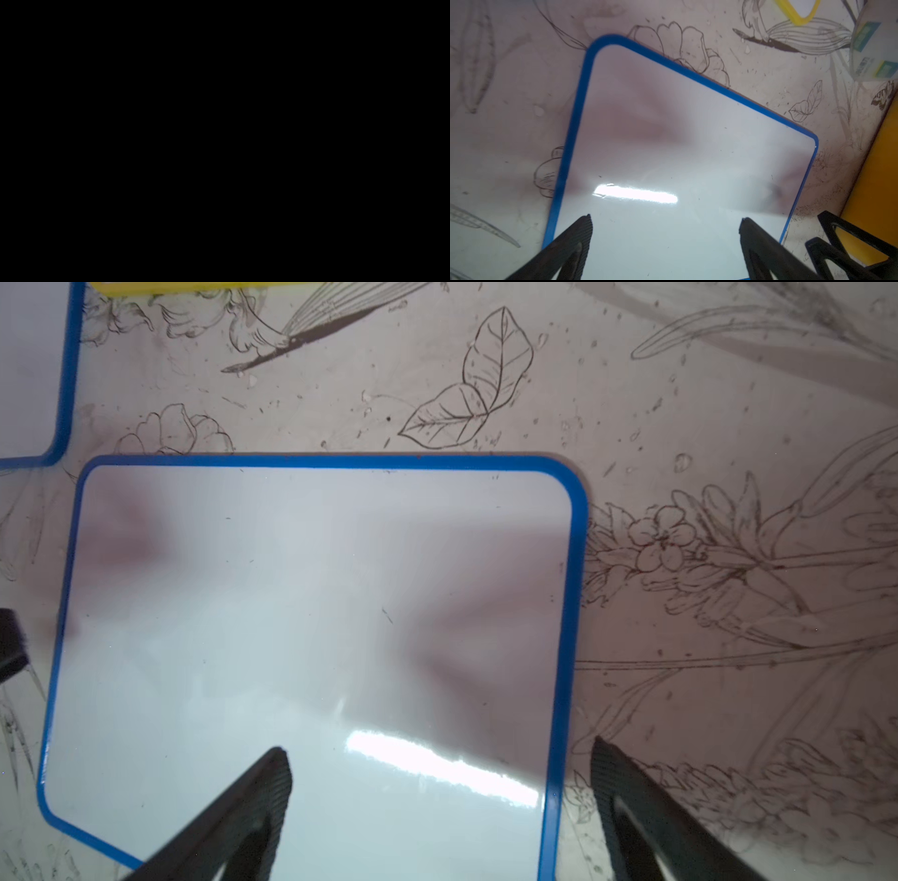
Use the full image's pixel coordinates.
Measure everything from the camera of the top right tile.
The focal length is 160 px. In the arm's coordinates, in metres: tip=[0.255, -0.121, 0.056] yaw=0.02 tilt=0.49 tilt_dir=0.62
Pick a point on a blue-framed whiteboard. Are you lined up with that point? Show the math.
Blue-framed whiteboard: at (679, 157)
Spot straight below the gripper: (645, 188)
Error right in the picture ≈ 0.032 m
Error up in the picture ≈ 0.021 m
Picture right, in the arm's axes = (cos(yaw), sin(yaw)) = (cos(0.02), sin(0.02)) = (1.000, 0.020)
Picture up, in the arm's axes = (-sin(yaw), cos(yaw)) = (-0.020, 1.000)
Move = error right * picture right + error up * picture up = 0.032 * (1.000, 0.020) + 0.021 * (-0.020, 1.000) = (0.032, 0.022) m
Goal = tip + move = (0.255, -0.121) + (0.032, 0.022) = (0.287, -0.099) m
Distance to move = sqrt(0.032^2 + 0.022^2) = 0.039 m
Lined up (within 0.02 m)? 0.039 >= 0.02, so no
